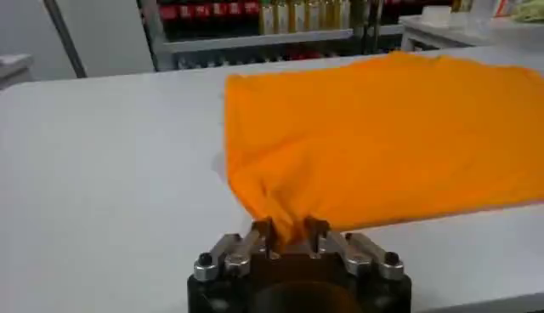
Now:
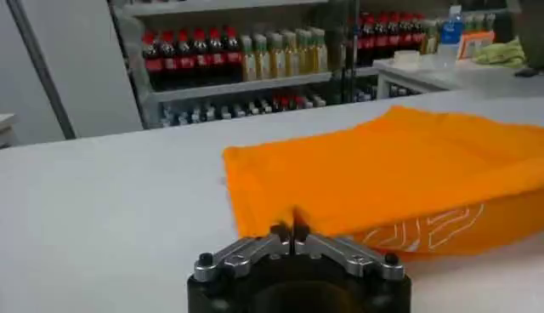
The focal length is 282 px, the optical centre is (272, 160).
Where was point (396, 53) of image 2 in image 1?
[425, 8]
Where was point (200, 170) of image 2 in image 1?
[208, 109]
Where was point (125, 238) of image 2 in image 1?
[131, 163]
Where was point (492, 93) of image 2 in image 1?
[527, 51]
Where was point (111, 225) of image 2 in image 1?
[119, 152]
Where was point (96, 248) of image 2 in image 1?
[104, 170]
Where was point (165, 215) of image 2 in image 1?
[171, 146]
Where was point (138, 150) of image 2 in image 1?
[148, 89]
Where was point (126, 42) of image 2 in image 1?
out of view
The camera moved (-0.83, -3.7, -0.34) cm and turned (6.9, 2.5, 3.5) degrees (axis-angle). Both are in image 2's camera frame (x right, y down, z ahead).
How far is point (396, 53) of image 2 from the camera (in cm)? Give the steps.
In image 1: (425, 8)
Lens distortion: small
With the camera's turn undone = (425, 8) rotated by (-6.9, -2.5, -3.5) degrees = (394, 44)
Shift in y = 44 - 53 = -9 px, too small to triangulate
Depth by eye: about 119.7 cm
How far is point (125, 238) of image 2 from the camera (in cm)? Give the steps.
In image 1: (131, 163)
Lens distortion: small
With the camera's turn undone = (131, 163) rotated by (-6.9, -2.5, -3.5) degrees = (115, 207)
Shift in y = 207 - 238 = -31 px
Pixels from centre = 207 - 160 = 47 px
Depth = (focal length * move down - pixels from centre * move ahead) / shift = (282 * (-3.7) - 47 * (-0.34)) / (-31) = (-1043.4 - (-15.98)) / (-31) = -1027.42 / (-31) = 33.1 cm
